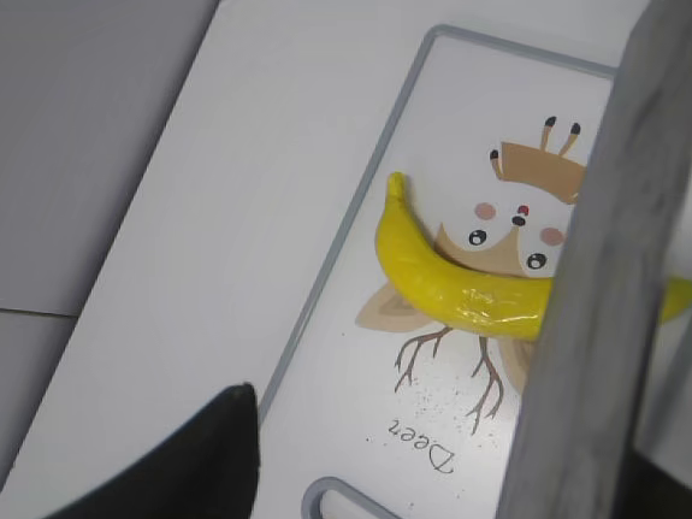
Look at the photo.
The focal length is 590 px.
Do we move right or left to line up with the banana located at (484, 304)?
right
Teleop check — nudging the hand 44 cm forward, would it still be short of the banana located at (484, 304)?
nope
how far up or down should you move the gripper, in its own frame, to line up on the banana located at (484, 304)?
down: 5.9 cm
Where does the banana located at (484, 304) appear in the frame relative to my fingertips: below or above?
above
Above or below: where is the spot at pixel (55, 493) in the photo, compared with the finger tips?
below
